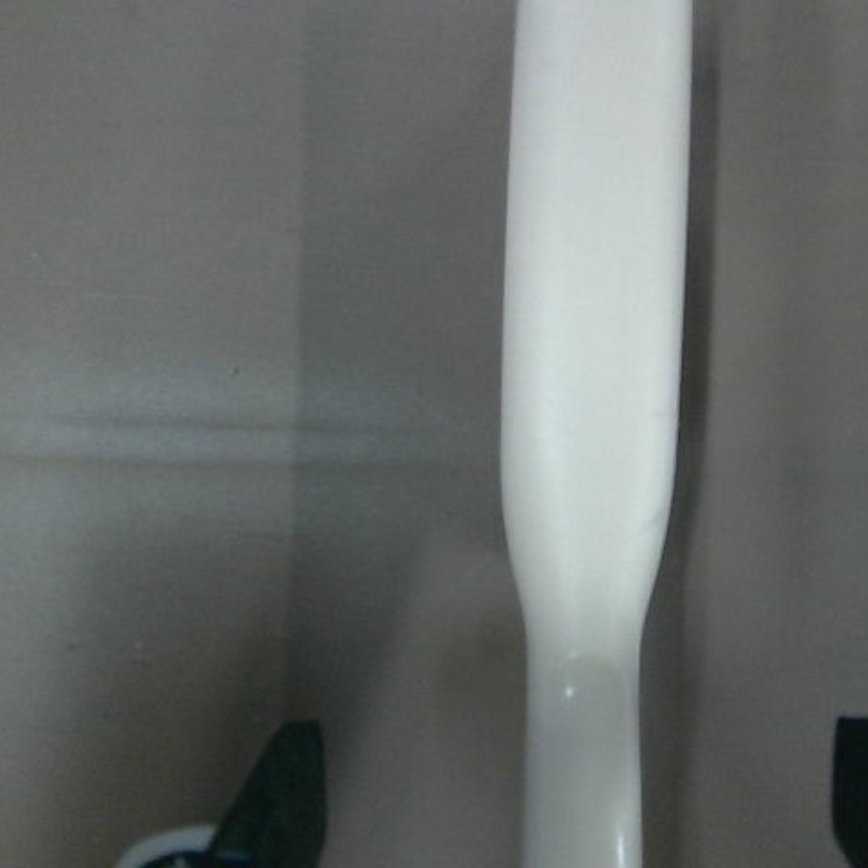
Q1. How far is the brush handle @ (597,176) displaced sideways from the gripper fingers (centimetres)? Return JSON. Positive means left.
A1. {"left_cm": -0.4}

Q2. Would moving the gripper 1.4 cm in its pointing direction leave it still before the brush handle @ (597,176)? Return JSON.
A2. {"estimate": true}

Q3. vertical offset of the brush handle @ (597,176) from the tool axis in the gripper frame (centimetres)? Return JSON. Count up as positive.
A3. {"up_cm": 11.0}

